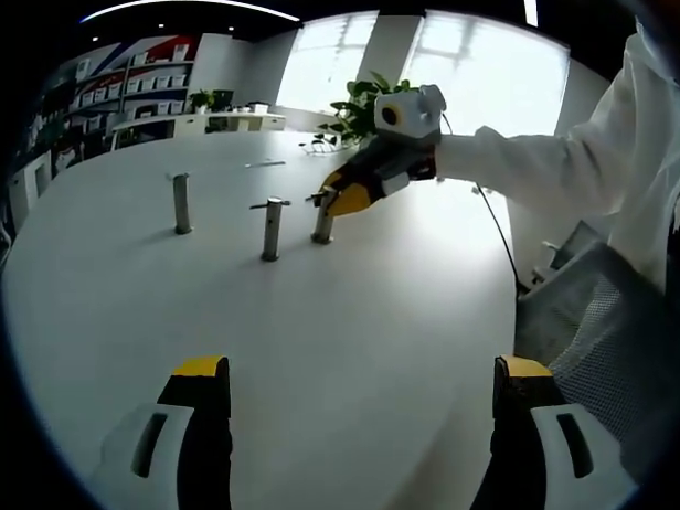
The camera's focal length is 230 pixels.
**Question:** Which has more distance from the camera: pixel [240, 431] or pixel [479, 297]?
**Answer:** pixel [479, 297]

**Question:** Need the closer of pixel [460, 311] and pixel [378, 325] to the camera.
**Answer:** pixel [378, 325]

**Question:** Report the depth value at pixel [170, 257]. Use millimetres. Leave out the unit.
**Answer:** 192

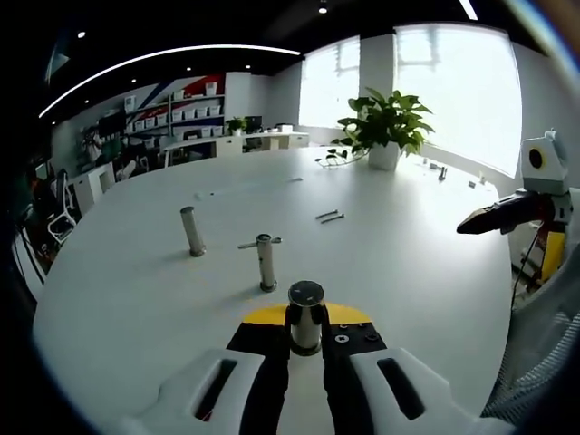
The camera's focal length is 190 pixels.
**Question:** Which has more distance from the camera: pixel [271, 302] or pixel [318, 131]?
**Answer:** pixel [318, 131]

**Question:** Need the closer of pixel [402, 246] and pixel [220, 152] to the camera.
**Answer:** pixel [402, 246]

**Question:** Report the depth value at pixel [166, 332]. Use millimetres. Leave out the unit.
**Answer:** 125

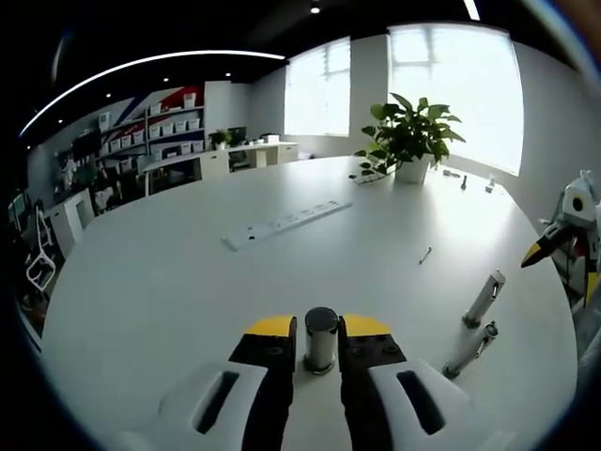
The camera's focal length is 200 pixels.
**Question:** Which has more distance from the camera: pixel [362, 103] or pixel [434, 203]?
**Answer:** pixel [362, 103]

**Question:** Need the closer of pixel [439, 87] and pixel [164, 148] to the camera.
**Answer:** pixel [439, 87]

**Question:** Report the depth value at pixel [272, 330]. Use millimetres. Leave out the unit.
**Answer:** 93

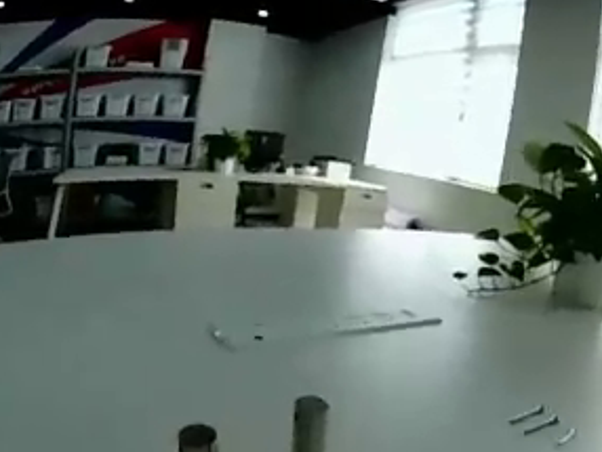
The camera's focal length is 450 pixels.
**Question:** Which has more distance from the camera: pixel [66, 417] or pixel [411, 141]?
**Answer:** pixel [411, 141]

**Question:** Need the closer of pixel [325, 398] and pixel [363, 55] to the camera.
**Answer:** pixel [325, 398]

**Question:** Report the depth value at pixel [55, 421]. Use millimetres. Leave out the unit.
**Answer:** 273

